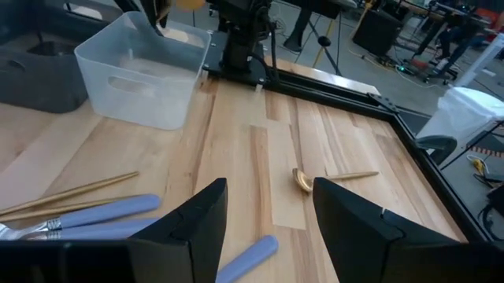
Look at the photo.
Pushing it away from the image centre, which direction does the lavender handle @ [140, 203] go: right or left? Left.
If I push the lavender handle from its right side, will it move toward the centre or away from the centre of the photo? Away from the centre.
